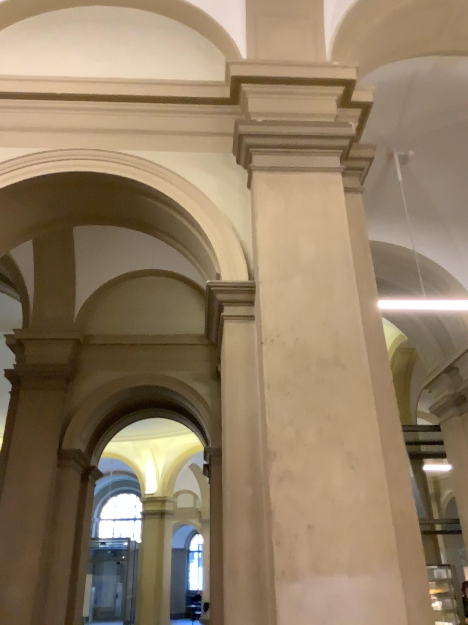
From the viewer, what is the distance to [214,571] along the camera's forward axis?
240cm

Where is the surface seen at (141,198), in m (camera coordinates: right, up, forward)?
(-0.61, 0.72, 3.39)

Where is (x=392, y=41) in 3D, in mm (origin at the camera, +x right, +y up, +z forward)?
(1309, 2167, 4203)

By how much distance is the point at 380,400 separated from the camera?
2.64 metres

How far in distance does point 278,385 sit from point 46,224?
2125 millimetres

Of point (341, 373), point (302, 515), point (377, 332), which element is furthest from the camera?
point (377, 332)

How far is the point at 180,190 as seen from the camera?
10.7ft

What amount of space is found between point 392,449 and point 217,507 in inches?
36.3

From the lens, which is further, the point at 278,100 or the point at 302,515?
the point at 278,100

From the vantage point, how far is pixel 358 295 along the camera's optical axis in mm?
2787

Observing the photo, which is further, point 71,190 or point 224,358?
point 71,190

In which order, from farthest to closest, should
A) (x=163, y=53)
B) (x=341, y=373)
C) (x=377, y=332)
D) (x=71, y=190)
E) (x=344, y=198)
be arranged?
1. (x=163, y=53)
2. (x=71, y=190)
3. (x=344, y=198)
4. (x=377, y=332)
5. (x=341, y=373)

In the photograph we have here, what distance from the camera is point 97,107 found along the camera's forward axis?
3494 millimetres

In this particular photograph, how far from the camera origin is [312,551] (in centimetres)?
216

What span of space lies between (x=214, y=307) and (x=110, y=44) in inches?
89.5

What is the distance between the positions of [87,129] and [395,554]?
10.1 feet

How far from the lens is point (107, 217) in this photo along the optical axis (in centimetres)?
370

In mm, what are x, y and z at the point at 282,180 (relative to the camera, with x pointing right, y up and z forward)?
(299, 751, 3072)

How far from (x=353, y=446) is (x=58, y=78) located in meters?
3.03

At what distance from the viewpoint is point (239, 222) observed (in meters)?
3.16

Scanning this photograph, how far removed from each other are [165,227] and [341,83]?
1547 millimetres

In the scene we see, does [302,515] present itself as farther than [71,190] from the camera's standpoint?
No

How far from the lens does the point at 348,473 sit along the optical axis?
2320 millimetres
